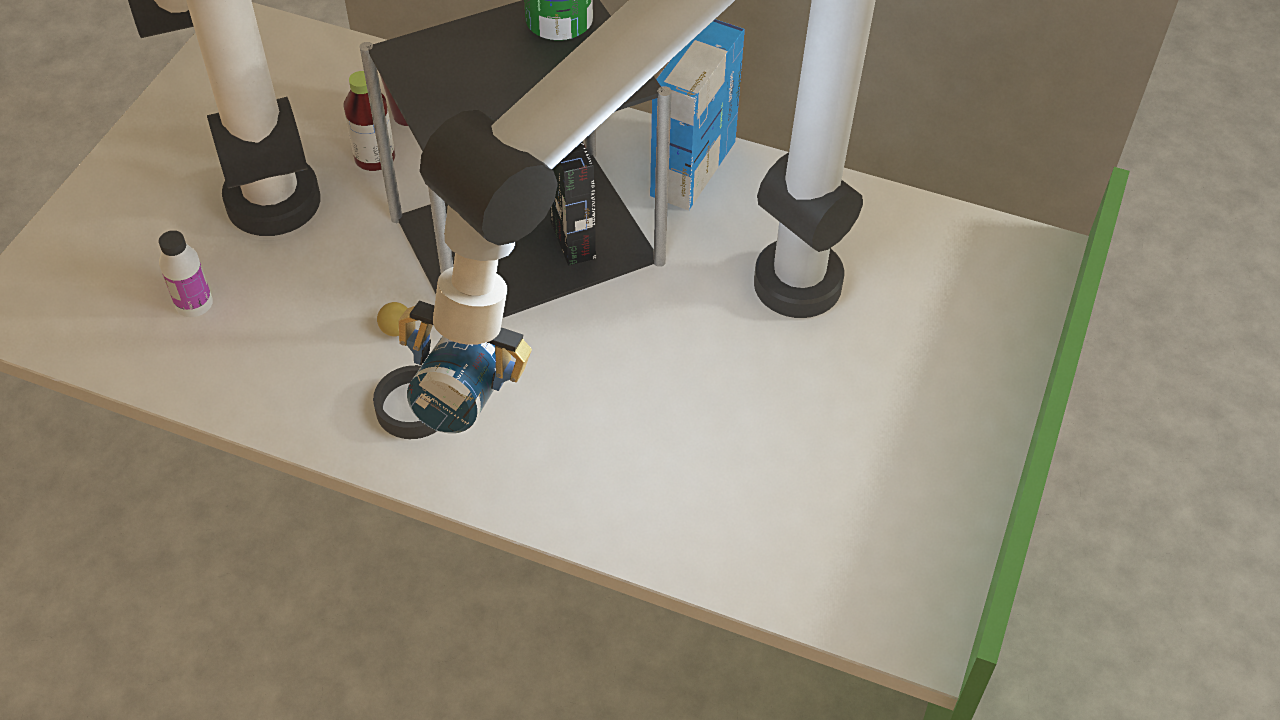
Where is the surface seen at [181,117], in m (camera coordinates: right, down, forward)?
(-0.645, -0.341, 2.090)

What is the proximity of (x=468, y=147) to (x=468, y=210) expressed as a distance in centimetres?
5.6

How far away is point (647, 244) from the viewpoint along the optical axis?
194.4 centimetres

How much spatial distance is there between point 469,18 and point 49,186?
1695 millimetres

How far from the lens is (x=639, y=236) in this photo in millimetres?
1952

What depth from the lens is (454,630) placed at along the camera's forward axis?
249.9cm

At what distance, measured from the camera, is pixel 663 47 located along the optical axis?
1.349 meters

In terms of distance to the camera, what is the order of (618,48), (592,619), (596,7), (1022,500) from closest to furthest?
(618,48), (1022,500), (596,7), (592,619)

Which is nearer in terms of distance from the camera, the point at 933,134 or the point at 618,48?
the point at 618,48

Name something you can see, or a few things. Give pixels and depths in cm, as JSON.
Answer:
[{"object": "ball", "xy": [390, 318], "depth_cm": 182.4}]

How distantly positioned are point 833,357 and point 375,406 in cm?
56.2

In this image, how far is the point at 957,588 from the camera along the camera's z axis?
1.647 m

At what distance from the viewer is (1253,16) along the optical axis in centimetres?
348.2

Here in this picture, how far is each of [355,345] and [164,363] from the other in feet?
0.764

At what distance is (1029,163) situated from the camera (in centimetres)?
232.6

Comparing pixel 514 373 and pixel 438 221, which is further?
pixel 438 221

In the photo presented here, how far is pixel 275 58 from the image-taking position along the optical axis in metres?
2.167

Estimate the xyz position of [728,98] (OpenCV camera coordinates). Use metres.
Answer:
(0.117, -0.345, 1.960)
